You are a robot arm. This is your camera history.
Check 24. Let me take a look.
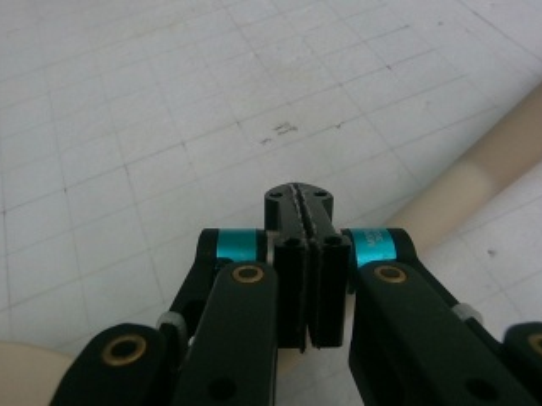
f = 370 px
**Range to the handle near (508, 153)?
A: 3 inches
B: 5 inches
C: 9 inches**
B

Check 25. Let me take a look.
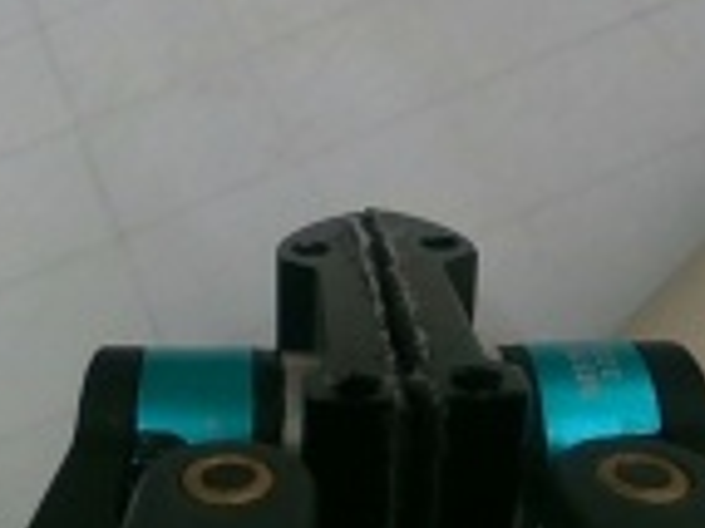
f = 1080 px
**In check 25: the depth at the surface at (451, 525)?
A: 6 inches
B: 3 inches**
B

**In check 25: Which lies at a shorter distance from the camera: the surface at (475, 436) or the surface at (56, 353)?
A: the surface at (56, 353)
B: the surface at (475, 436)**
B

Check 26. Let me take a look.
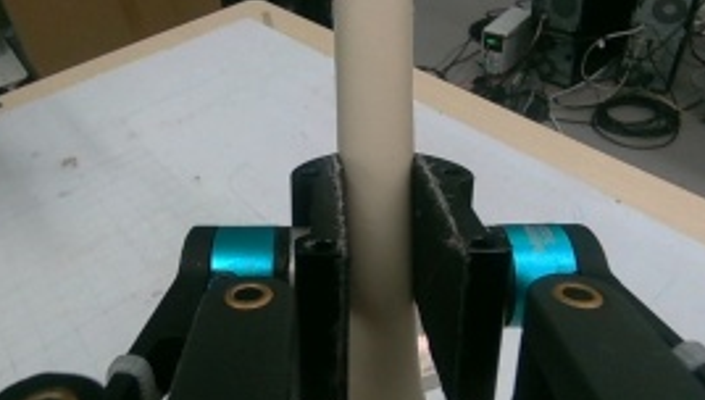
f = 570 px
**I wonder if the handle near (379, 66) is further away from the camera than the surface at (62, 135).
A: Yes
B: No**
B

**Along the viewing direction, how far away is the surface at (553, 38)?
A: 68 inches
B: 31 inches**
A

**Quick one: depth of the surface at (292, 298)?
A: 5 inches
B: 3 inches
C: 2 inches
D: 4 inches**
B

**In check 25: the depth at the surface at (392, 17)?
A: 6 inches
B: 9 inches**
A

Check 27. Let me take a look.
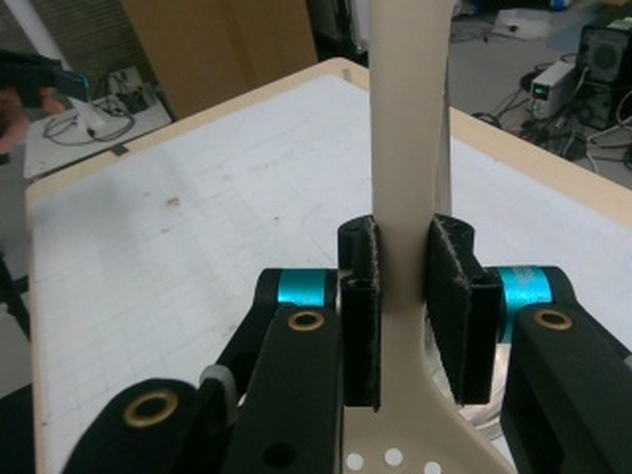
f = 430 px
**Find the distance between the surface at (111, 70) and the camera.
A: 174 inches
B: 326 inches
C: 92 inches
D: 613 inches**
C

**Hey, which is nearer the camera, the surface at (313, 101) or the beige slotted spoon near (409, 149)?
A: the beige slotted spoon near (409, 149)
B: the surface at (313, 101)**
A

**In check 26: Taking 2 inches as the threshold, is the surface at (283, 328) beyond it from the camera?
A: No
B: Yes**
B

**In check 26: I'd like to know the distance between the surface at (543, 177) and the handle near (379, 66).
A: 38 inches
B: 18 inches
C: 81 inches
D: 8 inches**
B

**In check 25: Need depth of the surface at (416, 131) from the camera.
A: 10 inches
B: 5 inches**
B

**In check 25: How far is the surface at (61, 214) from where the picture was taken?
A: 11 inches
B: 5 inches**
B

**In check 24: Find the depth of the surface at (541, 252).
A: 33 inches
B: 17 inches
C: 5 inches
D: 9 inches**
C

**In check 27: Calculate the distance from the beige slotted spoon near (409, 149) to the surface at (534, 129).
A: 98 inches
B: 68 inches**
B

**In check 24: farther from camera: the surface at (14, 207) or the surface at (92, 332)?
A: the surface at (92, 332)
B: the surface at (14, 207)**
B

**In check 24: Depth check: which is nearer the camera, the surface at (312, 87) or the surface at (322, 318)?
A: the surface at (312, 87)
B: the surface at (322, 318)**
B

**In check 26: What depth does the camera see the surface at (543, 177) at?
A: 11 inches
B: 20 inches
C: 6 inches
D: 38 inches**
B

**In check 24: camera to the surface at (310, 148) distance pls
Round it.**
6 inches.

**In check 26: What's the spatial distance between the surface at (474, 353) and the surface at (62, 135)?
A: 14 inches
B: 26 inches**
B

